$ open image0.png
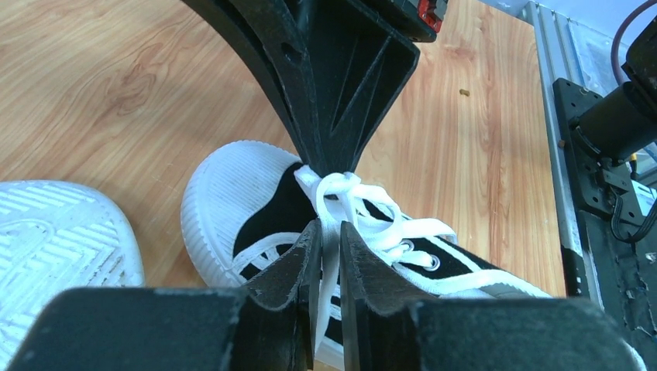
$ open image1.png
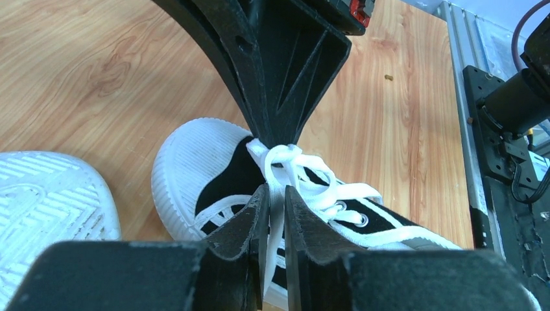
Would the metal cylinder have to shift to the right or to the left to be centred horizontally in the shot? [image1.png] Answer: left
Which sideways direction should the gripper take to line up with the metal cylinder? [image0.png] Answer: right
